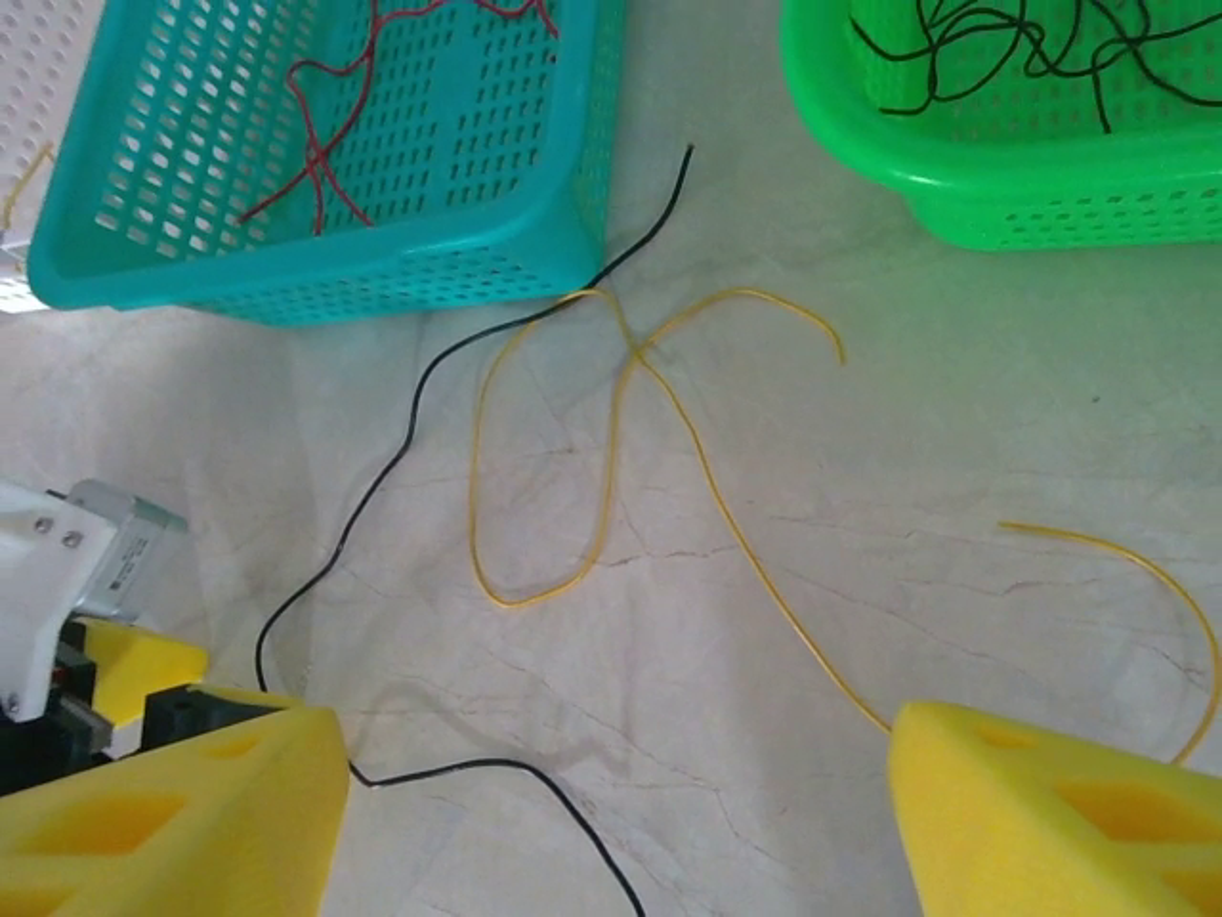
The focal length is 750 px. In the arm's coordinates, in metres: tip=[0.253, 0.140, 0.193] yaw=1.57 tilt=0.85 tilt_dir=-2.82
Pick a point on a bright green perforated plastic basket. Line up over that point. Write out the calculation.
Bright green perforated plastic basket: pixel (1012, 167)
Spot straight below the gripper: (794, 726)
Offset right in the picture ≈ 0.078 m
Offset up in the picture ≈ 0.132 m
Picture right, in the arm's axes = (cos(yaw), sin(yaw)) = (cos(1.57), sin(1.57)) = (0.001, 1.000)
Picture up, in the arm's axes = (-sin(yaw), cos(yaw)) = (-1.000, 0.001)
Move = offset right × picture right + offset up × picture up = 0.078 × (0.001, 1.000) + 0.132 × (-1.000, 0.001) = (-0.132, 0.078) m
Target = tip + move = (0.253, 0.140) + (-0.132, 0.078) = (0.121, 0.218) m
Length of the move = √((-0.132)² + 0.078²) = 0.153 m
Lined up before the move (within 0.02 m)? 0.153 ≥ 0.02, so no
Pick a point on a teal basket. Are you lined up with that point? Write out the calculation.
Teal basket: pixel (472, 161)
Spot straight below the gripper: (794, 726)
Offset right in the picture ≈ -0.135 m
Offset up in the picture ≈ 0.273 m
Picture right, in the arm's axes = (cos(yaw), sin(yaw)) = (cos(1.57), sin(1.57)) = (0.001, 1.000)
Picture up, in the arm's axes = (-sin(yaw), cos(yaw)) = (-1.000, 0.001)
Move = offset right × picture right + offset up × picture up = -0.135 × (0.001, 1.000) + 0.273 × (-1.000, 0.001) = (-0.273, -0.135) m
Target = tip + move = (0.253, 0.140) + (-0.273, -0.135) = (-0.020, 0.005) m
Length of the move = √((-0.273)² + (-0.135)²) = 0.305 m
Lined up (within 0.02 m)? 0.305 ≥ 0.02, so no
